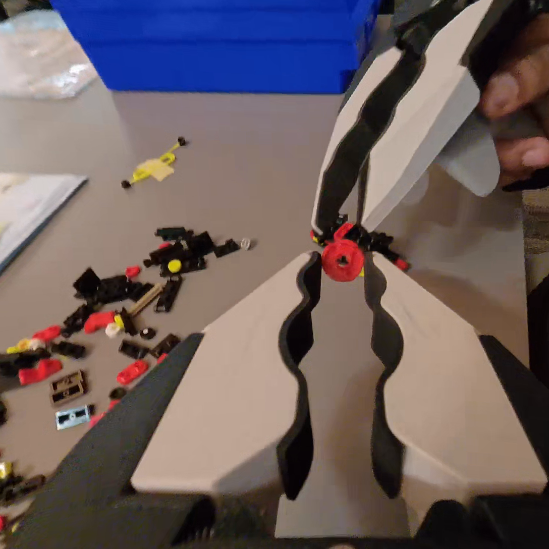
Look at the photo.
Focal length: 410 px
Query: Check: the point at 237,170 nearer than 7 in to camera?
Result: no
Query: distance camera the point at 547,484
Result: approximately 2.2 in
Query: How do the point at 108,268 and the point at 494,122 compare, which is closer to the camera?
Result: the point at 494,122
